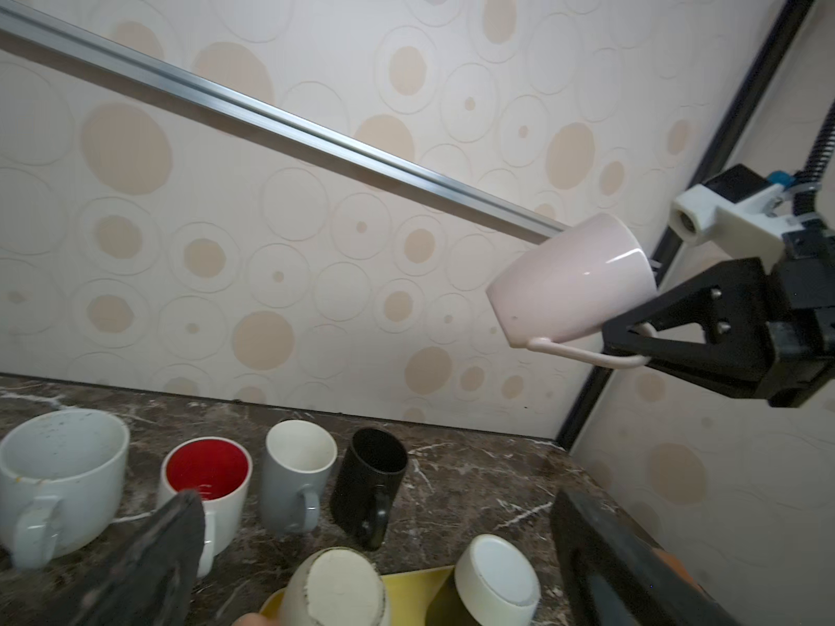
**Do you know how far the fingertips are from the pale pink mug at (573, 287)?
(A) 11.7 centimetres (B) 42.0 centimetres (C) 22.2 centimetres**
(C)

